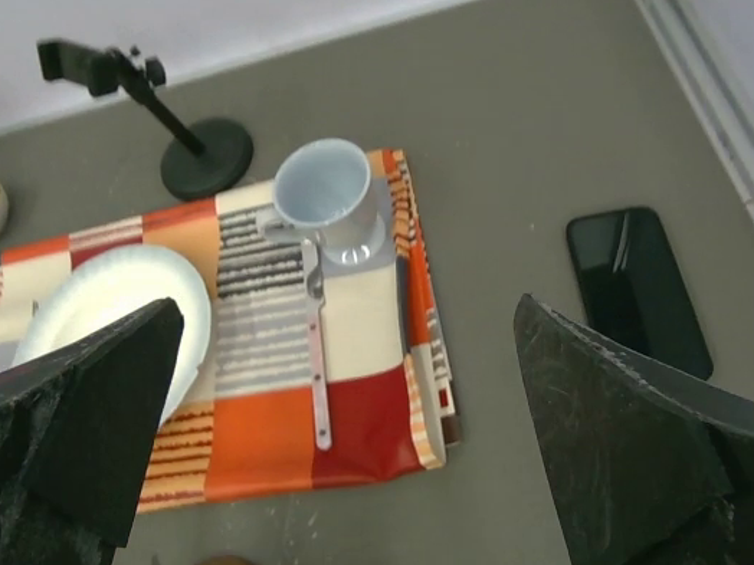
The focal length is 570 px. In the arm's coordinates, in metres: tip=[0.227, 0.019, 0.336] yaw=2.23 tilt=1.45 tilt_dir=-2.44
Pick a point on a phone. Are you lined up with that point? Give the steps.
Phone: at (630, 283)
Spot straight below the gripper: (473, 491)
Offset right in the picture ≈ 0.141 m
Offset up in the picture ≈ 0.143 m
Picture right, in the arm's axes = (cos(yaw), sin(yaw)) = (cos(2.23), sin(2.23)) = (-0.612, 0.790)
Picture up, in the arm's axes = (-sin(yaw), cos(yaw)) = (-0.790, -0.612)
Move = offset right × picture right + offset up × picture up = 0.141 × (-0.612, 0.790) + 0.143 × (-0.790, -0.612) = (-0.199, 0.024) m
Target = tip + move = (0.227, 0.019) + (-0.199, 0.024) = (0.028, 0.043) m
Distance to move = √((-0.199)² + 0.024²) = 0.200 m
Lined up (within 0.02 m)? 0.200 ≥ 0.02, so no
